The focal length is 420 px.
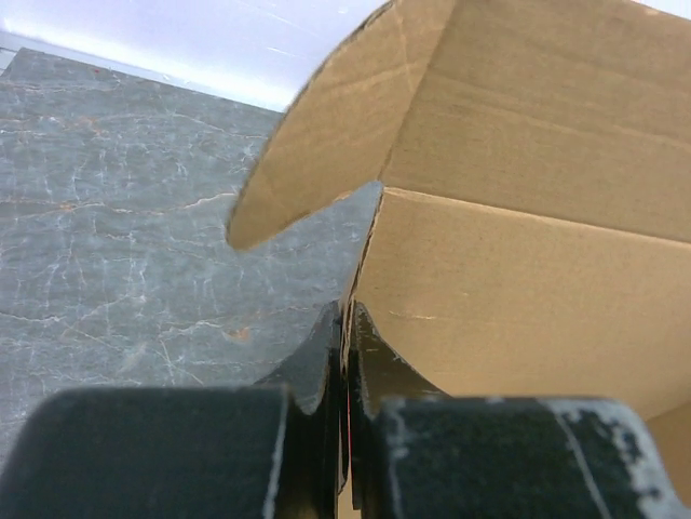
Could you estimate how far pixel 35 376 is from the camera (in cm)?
28.6

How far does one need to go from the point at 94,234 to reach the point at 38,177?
0.241 ft

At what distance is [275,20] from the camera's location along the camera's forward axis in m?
0.42

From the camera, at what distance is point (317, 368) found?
90 mm

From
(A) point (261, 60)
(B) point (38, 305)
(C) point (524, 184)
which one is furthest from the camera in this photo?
(A) point (261, 60)

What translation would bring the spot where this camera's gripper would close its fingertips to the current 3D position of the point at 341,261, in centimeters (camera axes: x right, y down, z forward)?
(-0.8, -1.9, 25.5)

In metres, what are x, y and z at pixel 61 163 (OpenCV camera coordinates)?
(-0.257, -0.085, 0.369)

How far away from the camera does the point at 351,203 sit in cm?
44.3

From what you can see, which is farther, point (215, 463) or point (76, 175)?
point (76, 175)

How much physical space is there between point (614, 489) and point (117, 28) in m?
0.55

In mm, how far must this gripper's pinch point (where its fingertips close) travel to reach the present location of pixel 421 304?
35

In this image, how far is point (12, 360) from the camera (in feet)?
0.94

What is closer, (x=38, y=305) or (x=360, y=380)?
(x=360, y=380)

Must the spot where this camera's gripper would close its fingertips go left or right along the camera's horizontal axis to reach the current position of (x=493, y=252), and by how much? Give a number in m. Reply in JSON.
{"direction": "right", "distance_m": 0.055}

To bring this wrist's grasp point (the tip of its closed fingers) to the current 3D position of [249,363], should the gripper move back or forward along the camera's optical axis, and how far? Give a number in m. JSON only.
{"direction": "forward", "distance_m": 0.183}

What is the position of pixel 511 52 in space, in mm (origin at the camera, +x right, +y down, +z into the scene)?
(39, -51, 104)

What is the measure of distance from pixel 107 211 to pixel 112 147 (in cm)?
7.3

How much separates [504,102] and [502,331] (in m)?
0.11

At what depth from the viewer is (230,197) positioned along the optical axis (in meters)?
0.40

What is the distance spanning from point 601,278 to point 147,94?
0.45 metres

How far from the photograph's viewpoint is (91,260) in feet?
1.10

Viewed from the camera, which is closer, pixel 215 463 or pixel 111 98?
pixel 215 463

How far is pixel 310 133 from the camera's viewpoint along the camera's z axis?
0.334ft

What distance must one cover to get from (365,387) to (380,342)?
29 millimetres

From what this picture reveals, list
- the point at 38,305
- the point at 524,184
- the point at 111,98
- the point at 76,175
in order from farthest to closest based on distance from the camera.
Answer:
1. the point at 111,98
2. the point at 76,175
3. the point at 38,305
4. the point at 524,184

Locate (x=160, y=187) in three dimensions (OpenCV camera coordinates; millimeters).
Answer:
(-176, -67, 386)

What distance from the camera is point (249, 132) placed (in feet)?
1.48
